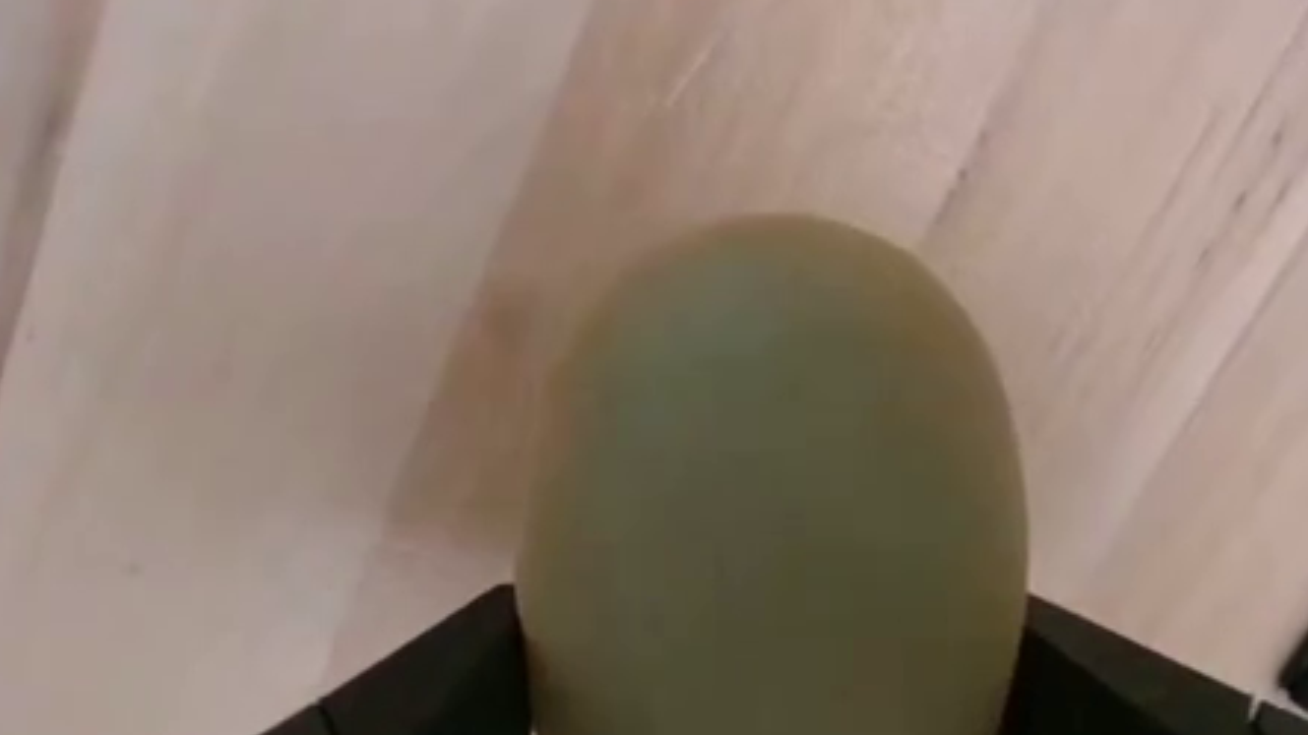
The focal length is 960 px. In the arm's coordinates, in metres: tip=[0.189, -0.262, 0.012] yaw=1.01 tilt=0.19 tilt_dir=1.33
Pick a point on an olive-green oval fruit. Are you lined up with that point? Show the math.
Olive-green oval fruit: at (775, 553)
Going straight down, the gripper lands at: (760, 636)
Gap right in the picture ≈ -0.006 m
Gap up in the picture ≈ 0.020 m
Picture right, in the arm's axes = (cos(yaw), sin(yaw)) = (cos(1.01), sin(1.01)) = (0.532, 0.847)
Picture up, in the arm's axes = (-sin(yaw), cos(yaw)) = (-0.847, 0.532)
Move = gap right * picture right + gap up * picture up = -0.006 * (0.532, 0.847) + 0.020 * (-0.847, 0.532) = (-0.020, 0.006) m
Target = tip + move = (0.189, -0.262) + (-0.020, 0.006) = (0.169, -0.256) m
Length of the move = sqrt((-0.020)^2 + 0.006^2) = 0.021 m
Lined up (within 0.02 m)? 0.021 >= 0.02, so no
